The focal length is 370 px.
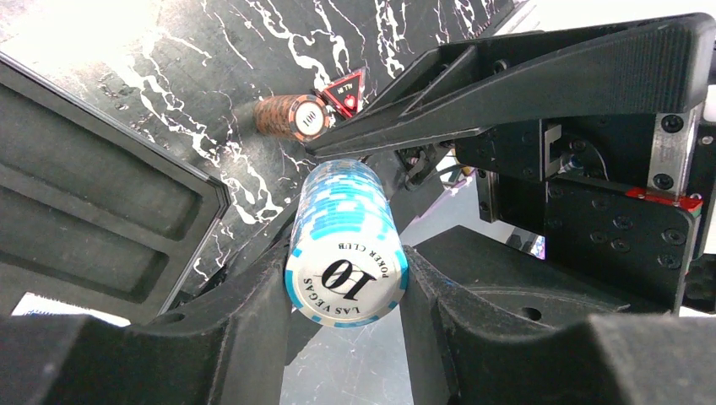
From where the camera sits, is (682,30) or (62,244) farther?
(62,244)

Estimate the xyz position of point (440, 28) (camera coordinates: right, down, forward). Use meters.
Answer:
(0.119, -0.238, 0.485)

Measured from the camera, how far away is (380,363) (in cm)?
52.1

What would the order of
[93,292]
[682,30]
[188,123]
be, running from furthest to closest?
[188,123]
[93,292]
[682,30]

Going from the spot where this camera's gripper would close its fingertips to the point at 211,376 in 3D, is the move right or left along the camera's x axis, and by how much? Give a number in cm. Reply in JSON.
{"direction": "left", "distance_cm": 2.0}

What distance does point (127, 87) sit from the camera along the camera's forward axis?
0.28 m

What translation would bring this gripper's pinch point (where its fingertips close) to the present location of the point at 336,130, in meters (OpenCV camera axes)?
(-0.004, -0.049, 0.000)

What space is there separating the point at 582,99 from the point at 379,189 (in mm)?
77

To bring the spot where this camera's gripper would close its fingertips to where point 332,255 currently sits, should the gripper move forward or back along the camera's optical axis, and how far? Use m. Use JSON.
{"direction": "back", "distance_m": 0.037}

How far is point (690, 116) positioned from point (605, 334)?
0.11m

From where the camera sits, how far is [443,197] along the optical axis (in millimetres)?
547

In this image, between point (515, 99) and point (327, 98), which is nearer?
point (515, 99)

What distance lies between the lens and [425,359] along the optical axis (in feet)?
0.30

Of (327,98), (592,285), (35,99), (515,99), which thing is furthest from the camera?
(327,98)

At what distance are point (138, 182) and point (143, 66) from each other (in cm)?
9.5

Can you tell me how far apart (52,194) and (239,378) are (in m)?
0.23

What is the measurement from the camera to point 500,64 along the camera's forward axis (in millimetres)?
141

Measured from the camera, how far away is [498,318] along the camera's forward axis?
2.87 inches

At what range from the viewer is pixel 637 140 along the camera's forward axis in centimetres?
12.4

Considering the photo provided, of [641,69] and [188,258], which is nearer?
[641,69]

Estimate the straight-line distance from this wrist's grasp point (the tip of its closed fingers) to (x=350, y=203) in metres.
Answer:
0.03

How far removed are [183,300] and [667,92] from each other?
0.36 m

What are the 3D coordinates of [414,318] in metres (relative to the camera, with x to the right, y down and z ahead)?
(0.019, 0.033, 0.107)

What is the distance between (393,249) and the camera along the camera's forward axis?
0.11 meters

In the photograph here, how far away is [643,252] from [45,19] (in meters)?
0.37

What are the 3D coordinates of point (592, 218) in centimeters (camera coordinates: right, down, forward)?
(9.3, 0.5, 14.0)

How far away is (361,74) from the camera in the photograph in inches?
16.23
